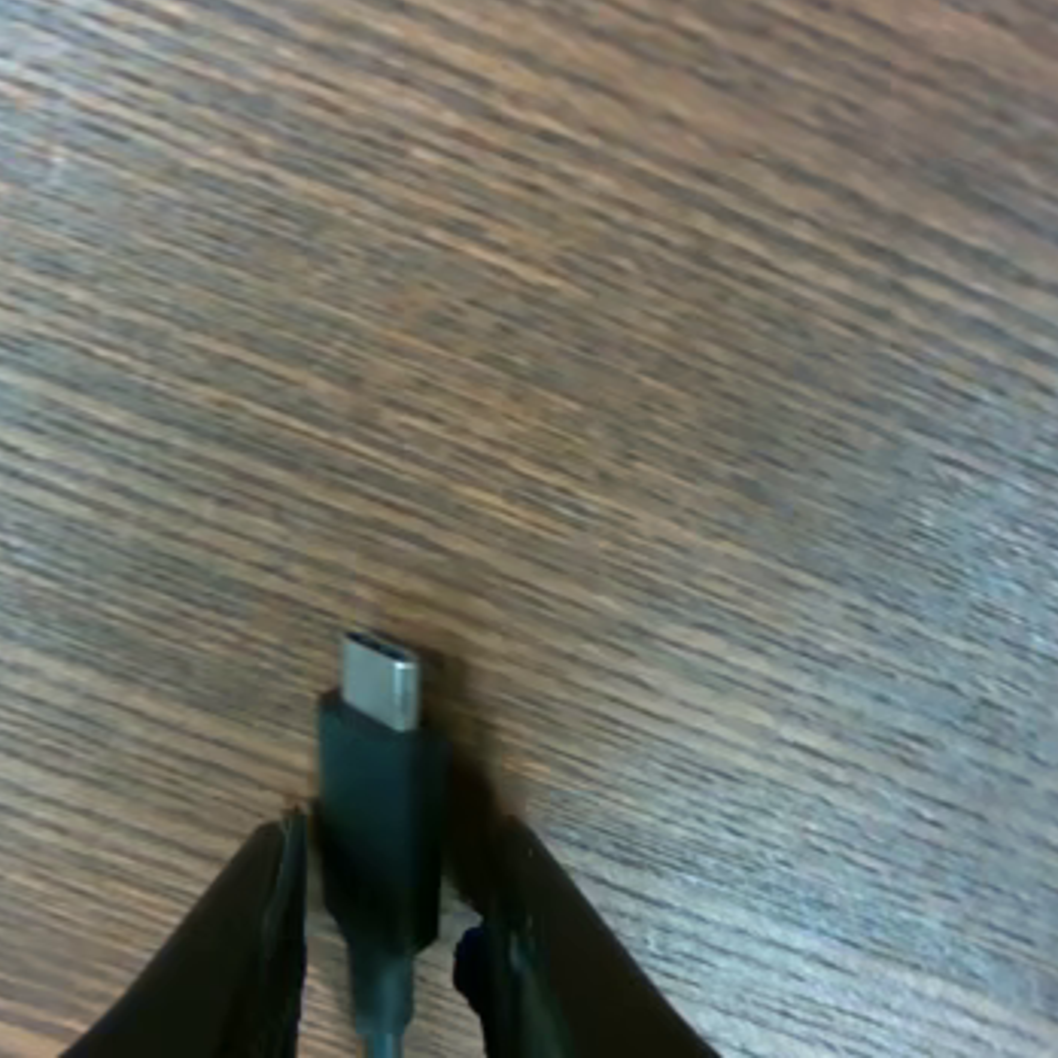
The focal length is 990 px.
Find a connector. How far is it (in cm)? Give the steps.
Location: (381, 752)
Opposite edges: (319, 842), (438, 845)
Apparent size = √((438 − 319)² + (845 − 842)²) = 119 px
Real size ≈ 1.1 cm
Depth = focal length × real size / apparent size = 990 × 1.1 / 119 = 9.2 cm
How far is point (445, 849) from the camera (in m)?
0.094
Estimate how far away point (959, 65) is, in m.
0.070
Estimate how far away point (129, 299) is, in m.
0.080
